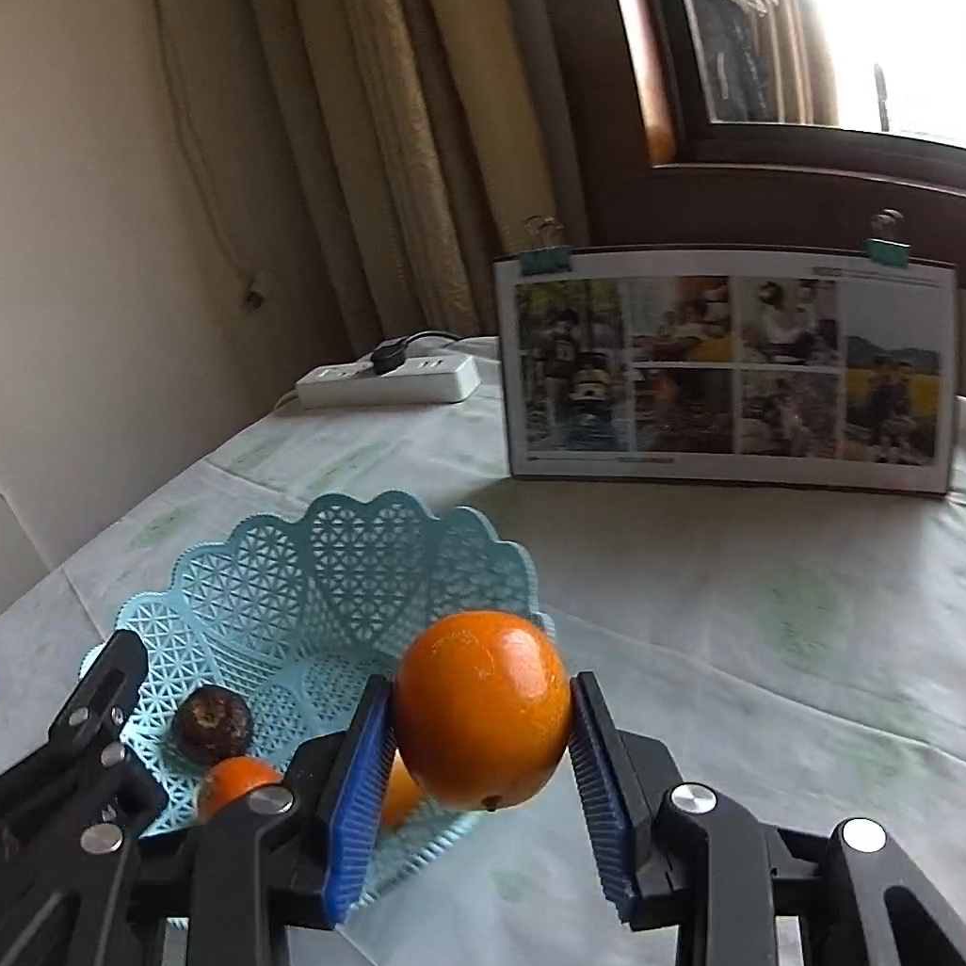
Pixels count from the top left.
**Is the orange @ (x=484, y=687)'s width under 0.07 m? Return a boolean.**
True

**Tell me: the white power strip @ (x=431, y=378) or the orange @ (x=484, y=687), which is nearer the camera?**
The orange

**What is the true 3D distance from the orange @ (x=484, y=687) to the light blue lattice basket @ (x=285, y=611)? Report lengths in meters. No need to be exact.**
Roughly 0.22 m

